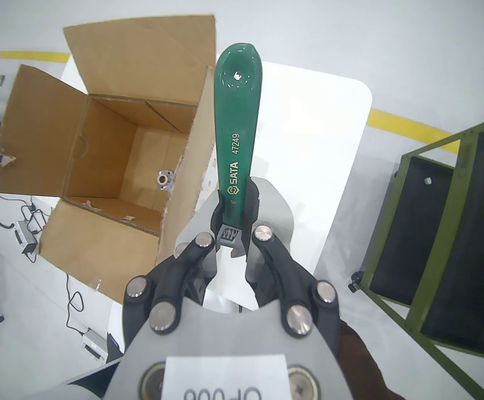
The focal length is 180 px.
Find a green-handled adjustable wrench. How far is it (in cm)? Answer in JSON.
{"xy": [236, 143], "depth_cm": 9.3}
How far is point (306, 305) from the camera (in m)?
0.060
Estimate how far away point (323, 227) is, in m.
0.406
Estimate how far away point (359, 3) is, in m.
1.008
